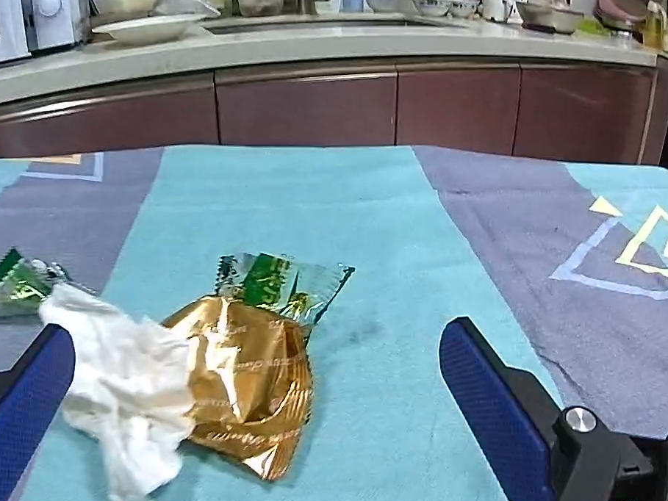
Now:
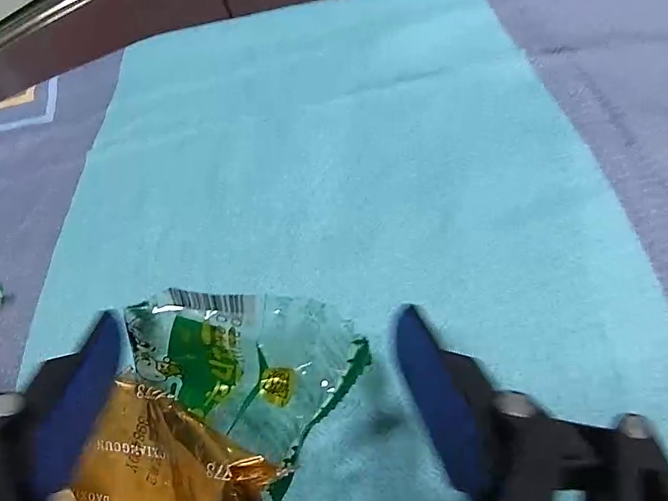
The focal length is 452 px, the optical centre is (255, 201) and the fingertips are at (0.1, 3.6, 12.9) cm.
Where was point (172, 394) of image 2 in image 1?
[242, 301]
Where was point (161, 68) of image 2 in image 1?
[195, 166]
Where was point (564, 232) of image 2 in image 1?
[446, 275]
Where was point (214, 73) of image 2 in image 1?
[237, 177]
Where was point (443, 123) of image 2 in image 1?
[382, 222]
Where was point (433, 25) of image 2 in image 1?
[383, 172]
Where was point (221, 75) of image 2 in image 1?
[242, 179]
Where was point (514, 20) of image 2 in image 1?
[434, 174]
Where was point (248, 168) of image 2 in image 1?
[264, 230]
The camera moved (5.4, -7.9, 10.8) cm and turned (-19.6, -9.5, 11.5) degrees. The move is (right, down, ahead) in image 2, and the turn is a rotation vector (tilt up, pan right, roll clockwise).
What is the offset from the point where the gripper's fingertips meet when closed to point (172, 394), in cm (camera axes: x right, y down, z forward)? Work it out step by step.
Match in image 1: (242, 301)
Lens distortion: large, but it mostly cancels out here
Corrected for the turn = (242, 301) rotated by (19.6, 9.5, -11.5) degrees = (322, 138)
Shift in y = 138 - 394 = -256 px
Pixels from centre = 138 - 201 = -63 px
Depth = (focal length * move down - pixels from centre * move ahead) / shift = (452 * (-7.9) - (-63) * 10.8) / (-256) = (-3570.8 - (-680.4)) / (-256) = -2890.4 / (-256) = 11.3 cm
Right of the camera: about -2.2 cm
Down from the camera: about 5.2 cm
Offset = (right, down, depth) - fingertips = (-2.2, 5.2, 11.3) - (0.1, 3.6, 12.9) = (-2.3, 1.6, -1.6) cm
Is that point where the fingertips would close? maybe
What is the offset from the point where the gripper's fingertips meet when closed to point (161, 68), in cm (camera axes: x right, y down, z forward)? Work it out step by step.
Match in image 1: (195, 166)
Lens distortion: small
Corrected for the turn = (195, 166) rotated by (19.6, 9.5, -11.5) degrees = (246, 8)
Shift in x = 246 - 161 = 85 px
Pixels from centre = 246 - 255 = -9 px
Depth = (focal length * move right - pixels from centre * move ahead) / shift = (452 * 5.4 - (-9) * 10.8) / 85 = (2440.8 - (-97.2)) / 85 = 2538 / 85 = 29.9 cm
Right of the camera: about -6.5 cm
Down from the camera: about -9.2 cm
Offset = (right, down, depth) - fingertips = (-6.5, -9.2, 29.9) - (0.1, 3.6, 12.9) = (-6.6, -12.8, 17.0) cm
Is that point where the fingertips would close? no
